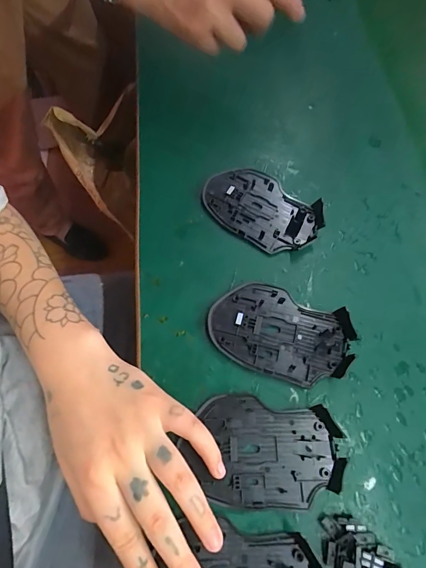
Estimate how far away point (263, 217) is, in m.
0.325
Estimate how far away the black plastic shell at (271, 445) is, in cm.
24.8
